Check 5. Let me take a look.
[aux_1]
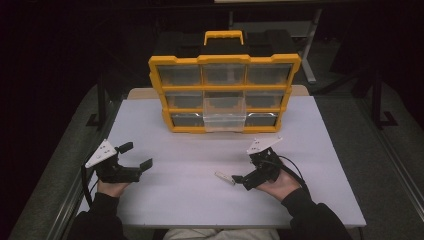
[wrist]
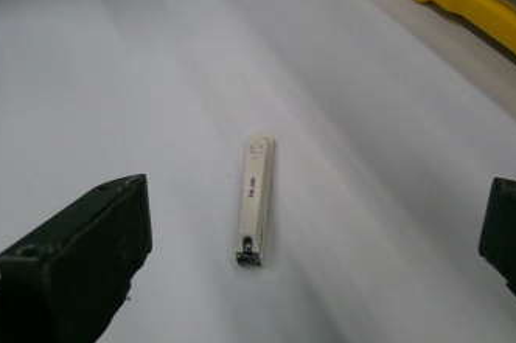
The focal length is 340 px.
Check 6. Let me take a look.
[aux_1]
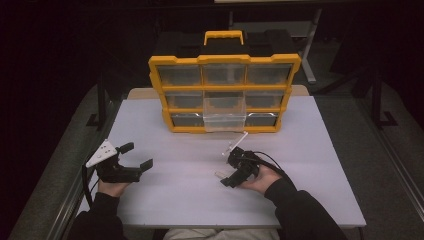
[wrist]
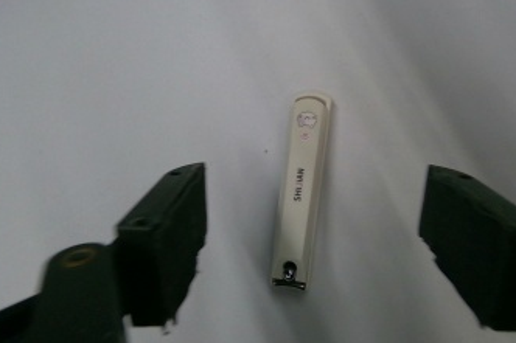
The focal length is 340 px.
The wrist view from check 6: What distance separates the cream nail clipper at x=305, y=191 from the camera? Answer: 11.3 cm
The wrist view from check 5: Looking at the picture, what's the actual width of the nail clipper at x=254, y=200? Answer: 1.3 cm
